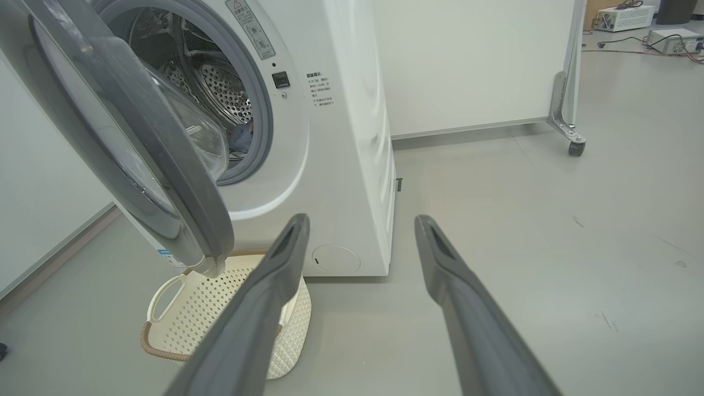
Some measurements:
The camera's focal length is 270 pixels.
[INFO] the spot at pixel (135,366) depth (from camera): 21.8 in
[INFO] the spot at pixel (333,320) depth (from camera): 22.0 in
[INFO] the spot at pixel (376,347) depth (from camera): 19.6 in
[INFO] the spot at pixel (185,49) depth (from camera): 26.5 in
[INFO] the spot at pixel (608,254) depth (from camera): 21.4 in
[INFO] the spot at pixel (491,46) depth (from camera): 33.1 in
